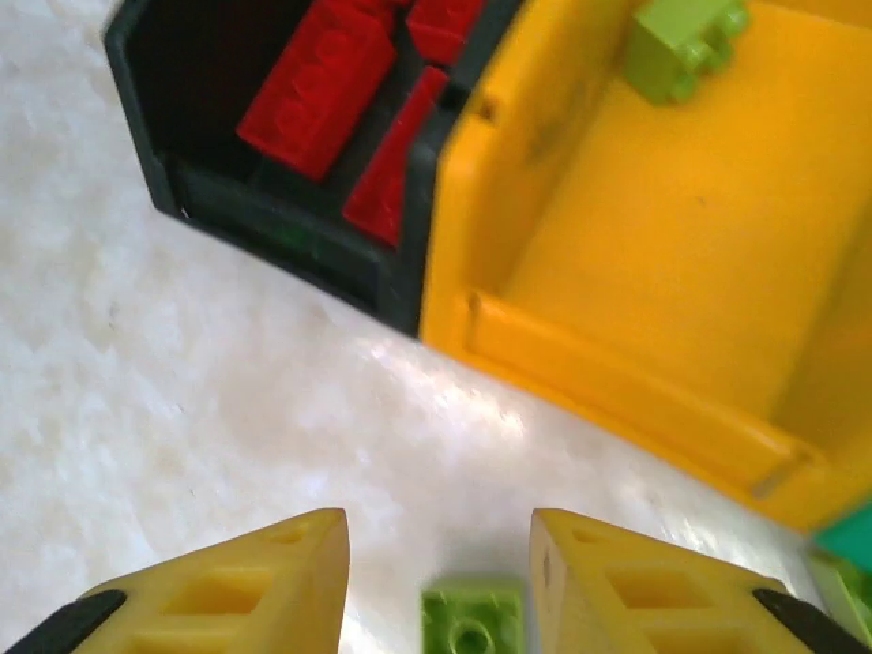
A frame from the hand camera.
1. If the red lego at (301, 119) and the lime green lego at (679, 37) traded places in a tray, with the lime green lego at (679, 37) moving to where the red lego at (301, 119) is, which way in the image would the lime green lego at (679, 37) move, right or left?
Left
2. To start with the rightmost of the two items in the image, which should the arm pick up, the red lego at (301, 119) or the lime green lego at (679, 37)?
The lime green lego
